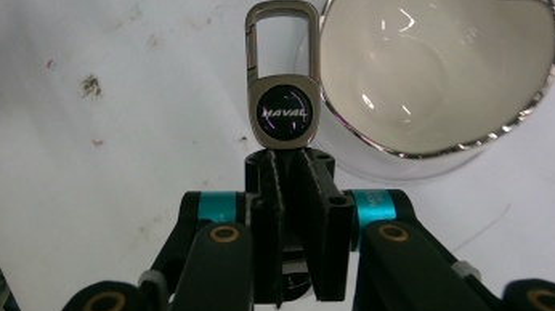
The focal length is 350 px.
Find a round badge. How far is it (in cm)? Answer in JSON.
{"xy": [284, 105], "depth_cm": 12.1}
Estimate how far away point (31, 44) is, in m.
0.345
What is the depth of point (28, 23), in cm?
34.9
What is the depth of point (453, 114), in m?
0.243
